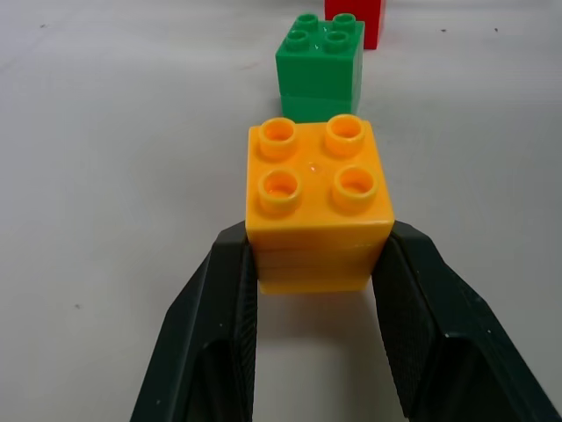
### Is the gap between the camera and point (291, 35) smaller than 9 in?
yes

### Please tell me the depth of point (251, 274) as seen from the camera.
3.3 in

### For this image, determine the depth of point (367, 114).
6.3 in

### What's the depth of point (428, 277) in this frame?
2.6 in

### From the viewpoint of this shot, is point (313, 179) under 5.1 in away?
yes

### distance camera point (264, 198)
3.0 in

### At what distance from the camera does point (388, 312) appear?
3.2 in

